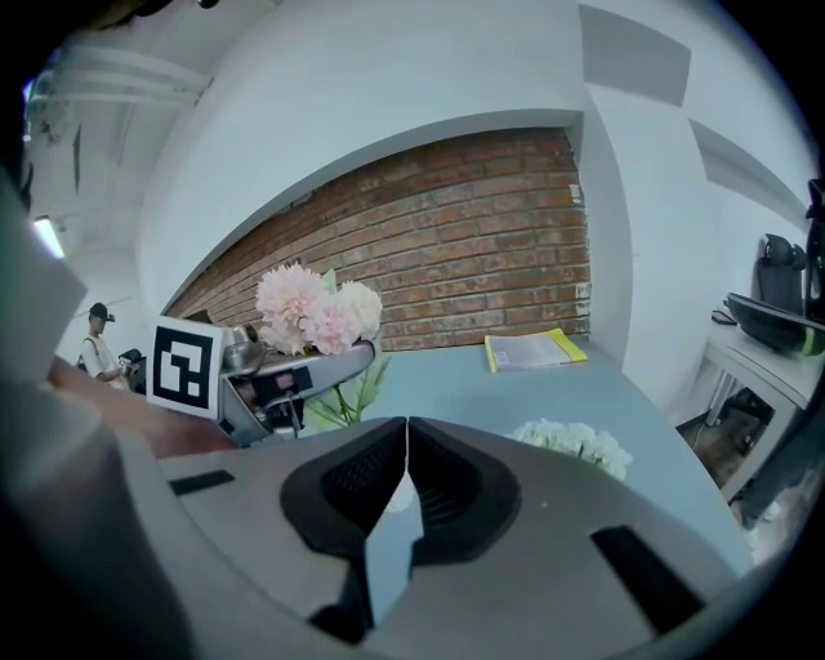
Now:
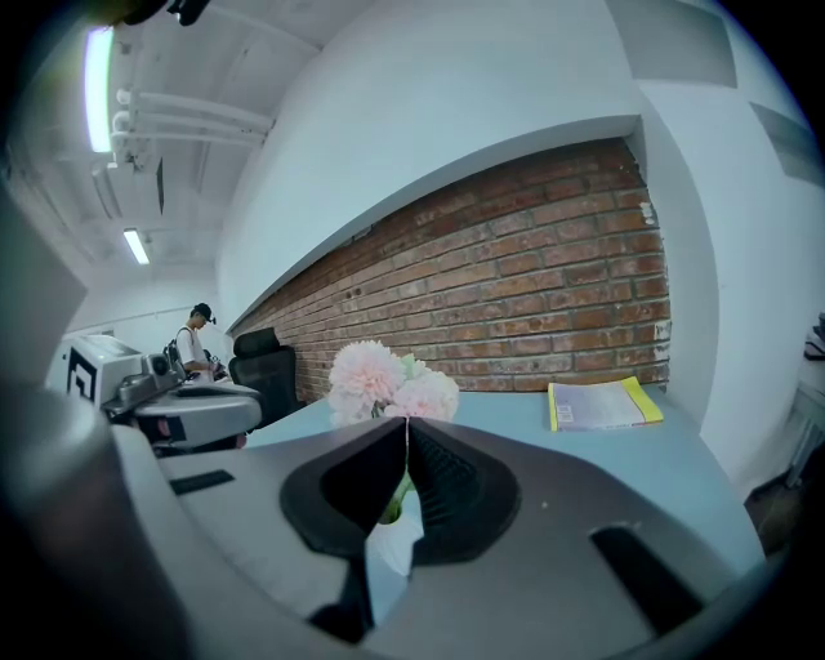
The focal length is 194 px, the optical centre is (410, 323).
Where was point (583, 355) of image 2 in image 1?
[513, 310]
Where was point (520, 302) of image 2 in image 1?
[458, 265]
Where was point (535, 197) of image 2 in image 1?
[475, 172]
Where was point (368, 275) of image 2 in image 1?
[308, 242]
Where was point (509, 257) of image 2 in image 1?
[449, 224]
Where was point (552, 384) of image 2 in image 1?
[488, 337]
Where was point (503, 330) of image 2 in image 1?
[443, 291]
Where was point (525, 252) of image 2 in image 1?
[463, 220]
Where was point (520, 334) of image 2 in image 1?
[458, 294]
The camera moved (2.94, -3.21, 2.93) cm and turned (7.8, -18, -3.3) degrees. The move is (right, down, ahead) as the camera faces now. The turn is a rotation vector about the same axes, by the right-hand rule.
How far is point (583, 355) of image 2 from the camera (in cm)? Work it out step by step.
Match in image 1: (513, 310)
Lens distortion: too large to triangulate
Depth by eye ≈ 42.6 cm
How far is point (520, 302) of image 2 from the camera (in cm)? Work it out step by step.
Match in image 1: (458, 265)
Lens distortion: too large to triangulate
Depth by eye ≈ 50.6 cm
